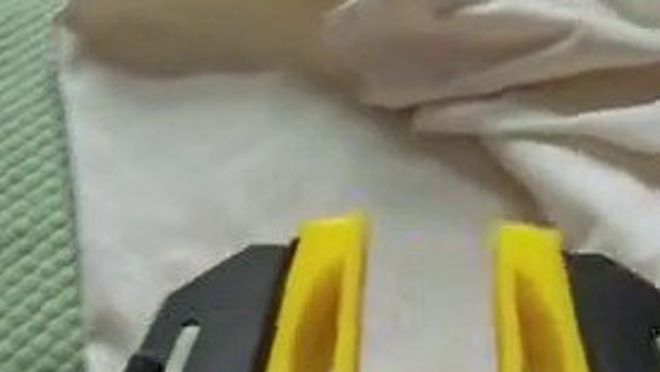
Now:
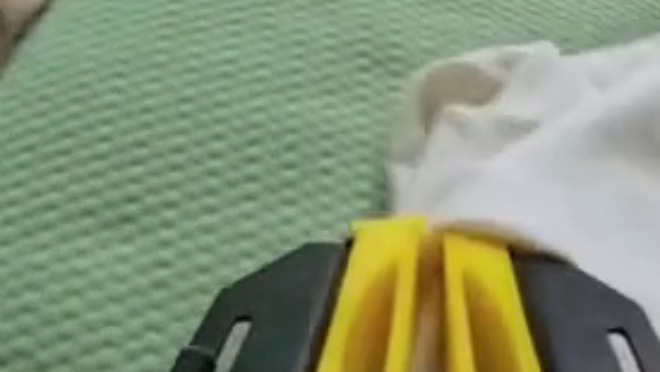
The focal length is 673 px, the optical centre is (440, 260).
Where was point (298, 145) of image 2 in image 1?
out of view
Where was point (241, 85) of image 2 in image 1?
out of view
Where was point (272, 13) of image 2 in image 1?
out of view
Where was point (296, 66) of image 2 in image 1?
out of view
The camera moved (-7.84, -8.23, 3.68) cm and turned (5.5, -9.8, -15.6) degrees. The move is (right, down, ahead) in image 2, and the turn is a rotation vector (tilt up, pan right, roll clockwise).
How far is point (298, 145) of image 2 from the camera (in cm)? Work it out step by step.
In image 1: out of view, so can't triangulate
Estimated depth: about 28.5 cm
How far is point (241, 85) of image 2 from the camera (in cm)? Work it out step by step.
In image 1: out of view, so can't triangulate
Estimated depth: about 29.2 cm
